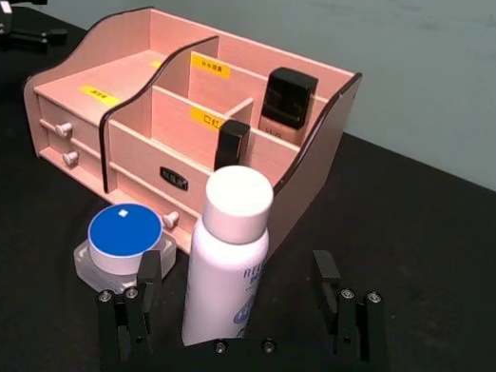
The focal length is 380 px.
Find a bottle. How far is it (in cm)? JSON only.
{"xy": [228, 252], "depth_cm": 19.3}
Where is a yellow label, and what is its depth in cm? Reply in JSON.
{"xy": [200, 62], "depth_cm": 39.3}
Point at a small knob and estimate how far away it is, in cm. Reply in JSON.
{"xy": [64, 129], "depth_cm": 36.3}
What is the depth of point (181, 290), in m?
0.301
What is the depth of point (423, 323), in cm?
29.9
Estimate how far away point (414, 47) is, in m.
0.458
